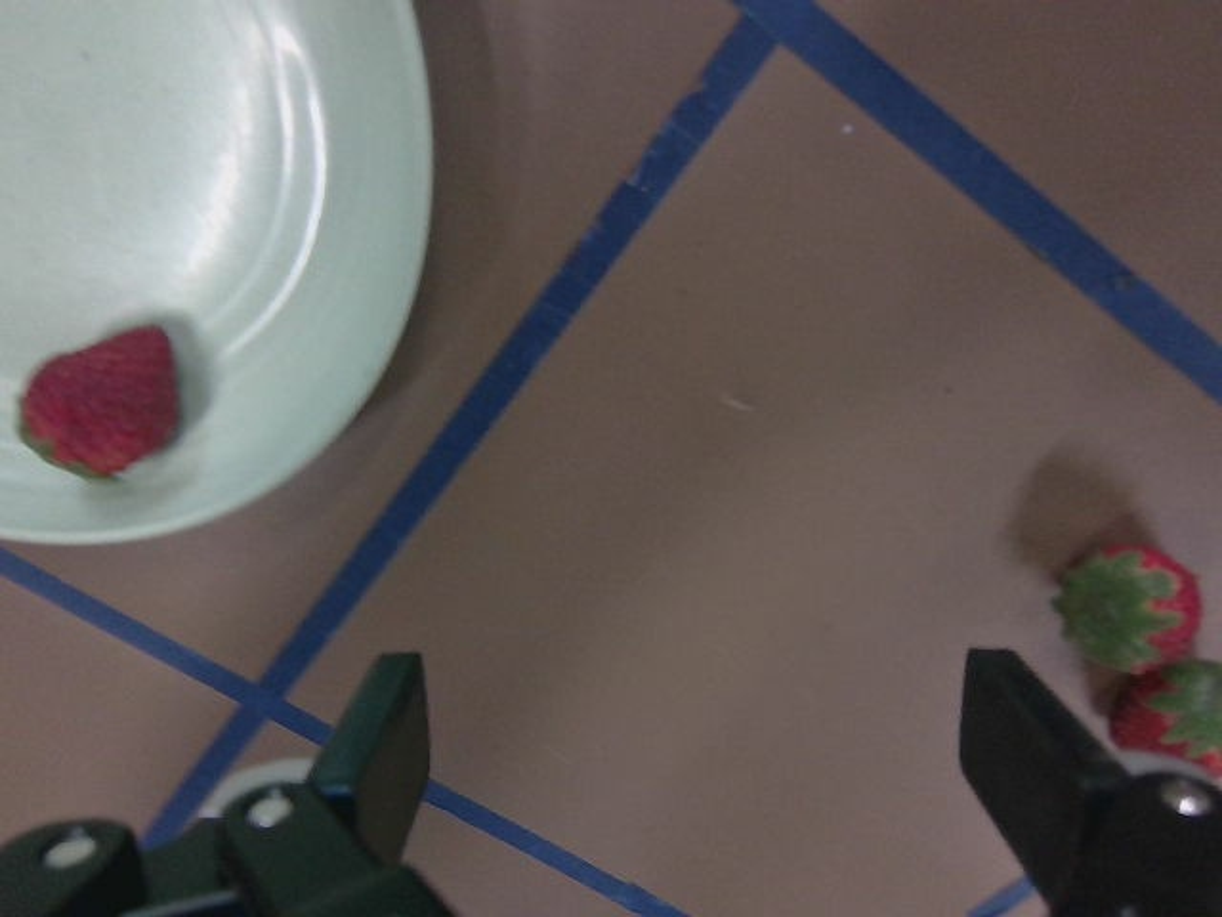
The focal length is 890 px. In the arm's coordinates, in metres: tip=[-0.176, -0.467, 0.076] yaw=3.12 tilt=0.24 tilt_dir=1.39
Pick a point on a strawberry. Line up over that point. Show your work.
Strawberry: pixel (100, 405)
Where the gripper would land: (688, 476)
Error right in the image ≈ -0.132 m
Error up in the image ≈ 0.030 m
Image right, in the arm's axes = (cos(yaw), sin(yaw)) = (cos(3.12), sin(3.12)) = (-1.000, 0.022)
Image up, in the arm's axes = (-sin(yaw), cos(yaw)) = (-0.022, -1.000)
Move = error right × image right + error up × image up = -0.132 × (-1.000, 0.022) + 0.030 × (-0.022, -1.000) = (0.131, -0.033) m
New position = tip + move = (-0.176, -0.467) + (0.131, -0.033) = (-0.045, -0.500) m
Length of the move = √(0.131² + (-0.033)²) = 0.135 m
Lined up already (within 0.02 m)? 0.135 ≥ 0.02, so no
